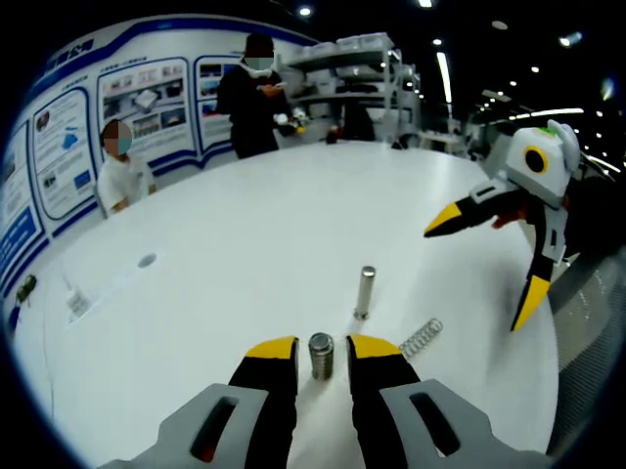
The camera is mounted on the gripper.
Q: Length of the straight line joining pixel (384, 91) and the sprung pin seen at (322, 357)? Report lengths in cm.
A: My estimate is 225.2 cm.
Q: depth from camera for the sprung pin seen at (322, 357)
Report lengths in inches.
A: 4.4 in or so.
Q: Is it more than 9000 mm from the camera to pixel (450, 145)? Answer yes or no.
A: no
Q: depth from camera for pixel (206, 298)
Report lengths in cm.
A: 21.1 cm from the camera.
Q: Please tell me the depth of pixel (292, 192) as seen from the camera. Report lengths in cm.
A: Its depth is about 48.9 cm.
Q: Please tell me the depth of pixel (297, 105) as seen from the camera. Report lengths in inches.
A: Depth: 90.2 in.
